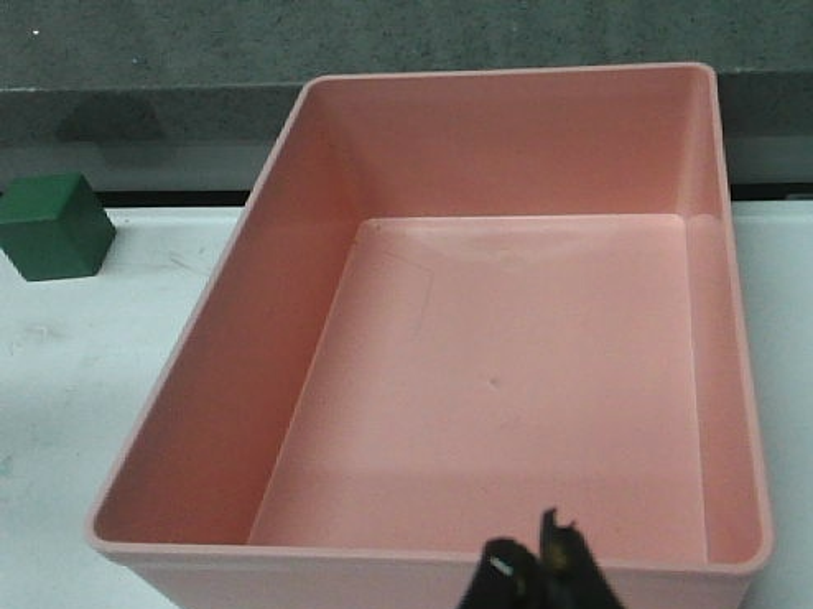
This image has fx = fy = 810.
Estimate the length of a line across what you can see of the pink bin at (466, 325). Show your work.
True span ≈ 23.5 cm
Edge pixels: (170, 363), (747, 363)
Span in the image = 747 - 170 = 577 px
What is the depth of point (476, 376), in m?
0.450
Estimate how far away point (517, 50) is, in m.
0.506
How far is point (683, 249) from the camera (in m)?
0.506
